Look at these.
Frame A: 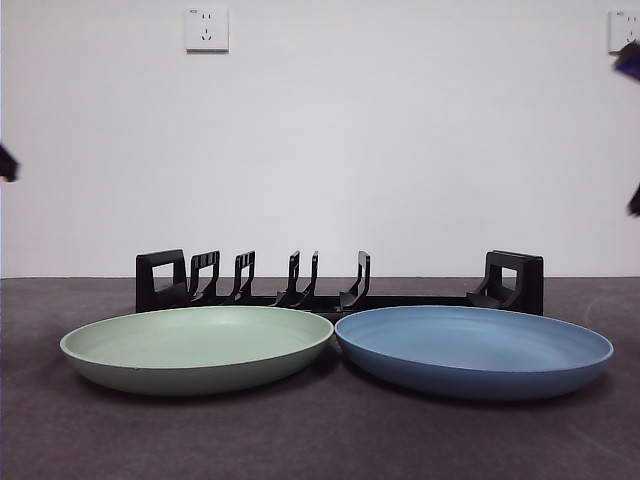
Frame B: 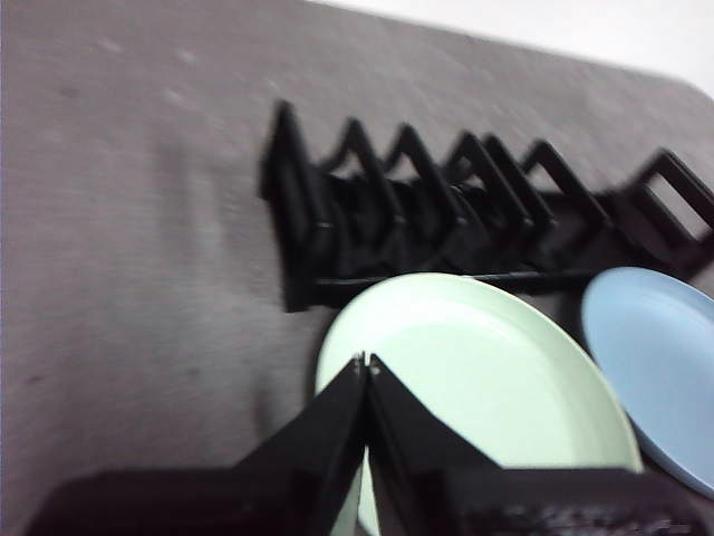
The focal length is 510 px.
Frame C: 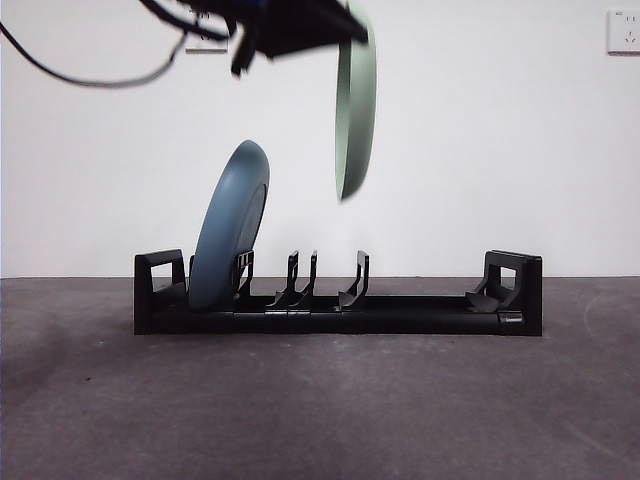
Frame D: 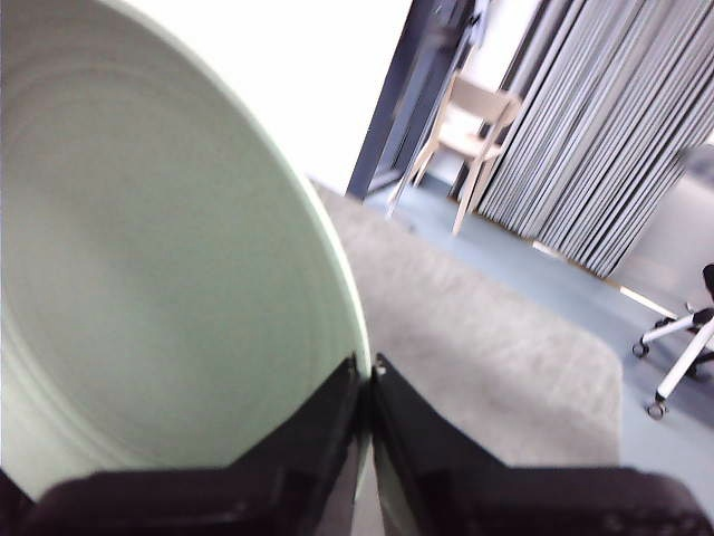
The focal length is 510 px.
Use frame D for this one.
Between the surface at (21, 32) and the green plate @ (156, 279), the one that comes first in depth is the surface at (21, 32).
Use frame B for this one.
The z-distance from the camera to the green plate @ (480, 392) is 33.5 centimetres.
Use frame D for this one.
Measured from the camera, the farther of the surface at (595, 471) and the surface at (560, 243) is the surface at (560, 243).
